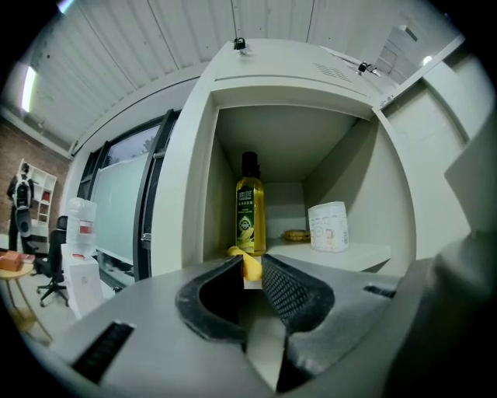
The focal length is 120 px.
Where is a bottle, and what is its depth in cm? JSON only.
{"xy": [251, 214], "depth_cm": 20.5}
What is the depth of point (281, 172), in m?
0.41
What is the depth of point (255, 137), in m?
0.22
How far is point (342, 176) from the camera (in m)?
0.24
